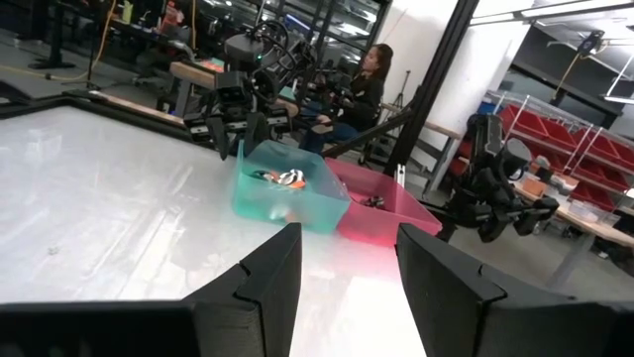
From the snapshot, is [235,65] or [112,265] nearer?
[112,265]

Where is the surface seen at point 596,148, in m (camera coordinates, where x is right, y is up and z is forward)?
(3.283, 0.396, 3.770)

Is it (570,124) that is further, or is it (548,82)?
(548,82)

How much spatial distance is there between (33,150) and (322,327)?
46.0 cm

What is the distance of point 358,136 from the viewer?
781mm

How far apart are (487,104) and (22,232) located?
17.488ft

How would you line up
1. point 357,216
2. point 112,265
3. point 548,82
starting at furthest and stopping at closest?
point 548,82, point 357,216, point 112,265

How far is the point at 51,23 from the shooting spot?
154.28 inches

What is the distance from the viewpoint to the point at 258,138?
53.8cm

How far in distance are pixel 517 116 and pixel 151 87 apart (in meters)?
4.83

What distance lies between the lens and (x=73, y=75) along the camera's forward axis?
141.61 inches

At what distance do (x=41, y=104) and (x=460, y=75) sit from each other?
511.5cm

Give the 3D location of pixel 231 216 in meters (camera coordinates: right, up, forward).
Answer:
(-0.131, -0.052, 0.472)

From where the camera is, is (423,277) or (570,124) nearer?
(423,277)

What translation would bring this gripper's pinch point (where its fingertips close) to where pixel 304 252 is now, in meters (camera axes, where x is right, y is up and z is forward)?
(-0.032, -0.081, 0.344)

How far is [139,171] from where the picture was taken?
49.9cm

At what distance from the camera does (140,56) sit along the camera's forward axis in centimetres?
393.0

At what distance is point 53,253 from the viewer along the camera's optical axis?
0.29 metres

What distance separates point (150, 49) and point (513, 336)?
4.63m

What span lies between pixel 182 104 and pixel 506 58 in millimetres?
4450

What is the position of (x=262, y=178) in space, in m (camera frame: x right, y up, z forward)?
(-0.115, 0.007, 0.637)

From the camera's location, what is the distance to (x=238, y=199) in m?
0.48

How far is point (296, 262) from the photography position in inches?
3.53

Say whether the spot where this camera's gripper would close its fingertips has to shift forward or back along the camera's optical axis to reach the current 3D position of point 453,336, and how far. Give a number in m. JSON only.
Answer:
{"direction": "back", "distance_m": 0.040}

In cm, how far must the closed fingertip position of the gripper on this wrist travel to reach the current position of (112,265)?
29.4

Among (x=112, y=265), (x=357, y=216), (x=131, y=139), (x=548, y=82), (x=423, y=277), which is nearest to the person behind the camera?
(x=423, y=277)

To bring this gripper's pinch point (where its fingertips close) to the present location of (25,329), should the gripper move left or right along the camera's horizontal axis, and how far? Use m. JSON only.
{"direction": "left", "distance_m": 0.043}
